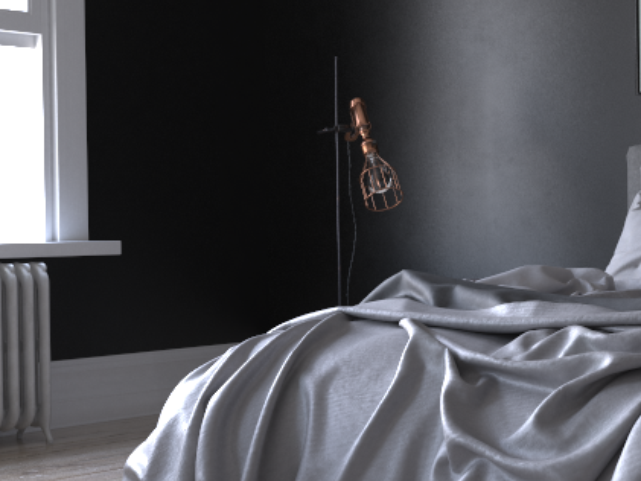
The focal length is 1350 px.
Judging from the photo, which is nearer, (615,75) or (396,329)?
(396,329)

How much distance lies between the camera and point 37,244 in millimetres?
6098

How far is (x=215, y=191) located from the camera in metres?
7.35

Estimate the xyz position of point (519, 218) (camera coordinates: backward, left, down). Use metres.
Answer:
(-6.52, -0.95, -0.10)

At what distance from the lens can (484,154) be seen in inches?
262

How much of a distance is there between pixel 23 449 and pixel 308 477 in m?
2.68

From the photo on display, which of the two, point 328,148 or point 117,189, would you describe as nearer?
point 117,189

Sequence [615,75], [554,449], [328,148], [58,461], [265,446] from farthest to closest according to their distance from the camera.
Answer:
1. [328,148]
2. [615,75]
3. [58,461]
4. [265,446]
5. [554,449]

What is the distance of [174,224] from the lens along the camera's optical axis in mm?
7121

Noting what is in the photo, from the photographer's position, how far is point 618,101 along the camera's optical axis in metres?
6.17

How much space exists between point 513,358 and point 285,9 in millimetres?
4417

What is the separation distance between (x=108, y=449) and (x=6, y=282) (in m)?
0.87

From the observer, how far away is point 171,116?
7.11m

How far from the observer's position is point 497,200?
661 cm

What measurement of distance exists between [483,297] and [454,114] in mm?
2862

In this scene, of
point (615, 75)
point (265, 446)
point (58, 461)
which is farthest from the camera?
point (615, 75)

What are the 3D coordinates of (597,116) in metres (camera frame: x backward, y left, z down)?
(-6.24, -1.25, -0.56)

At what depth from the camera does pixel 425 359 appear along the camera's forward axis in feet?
11.7

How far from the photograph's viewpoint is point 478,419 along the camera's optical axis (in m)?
3.33

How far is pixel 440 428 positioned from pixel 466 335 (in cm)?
41

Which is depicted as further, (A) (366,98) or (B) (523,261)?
(A) (366,98)

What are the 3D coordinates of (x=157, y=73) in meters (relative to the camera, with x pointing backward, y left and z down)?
(-7.04, 0.85, -0.87)

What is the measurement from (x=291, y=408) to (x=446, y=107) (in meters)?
3.35
